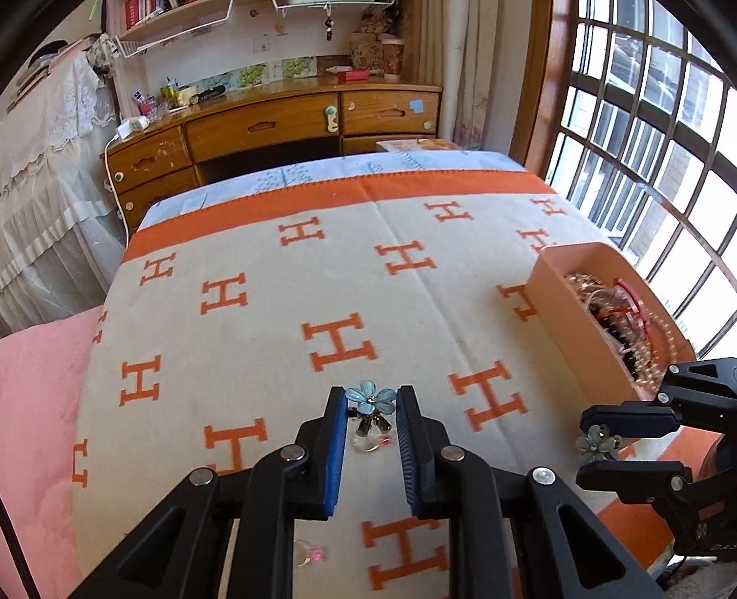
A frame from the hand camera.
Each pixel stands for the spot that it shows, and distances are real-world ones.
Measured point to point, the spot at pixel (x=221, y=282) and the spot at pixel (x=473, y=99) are 991mm apart.
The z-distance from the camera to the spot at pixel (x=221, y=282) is 263mm.
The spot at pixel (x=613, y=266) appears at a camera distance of 244mm.
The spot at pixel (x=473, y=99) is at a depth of 808mm.
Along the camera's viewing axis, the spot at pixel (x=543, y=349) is 212mm out.
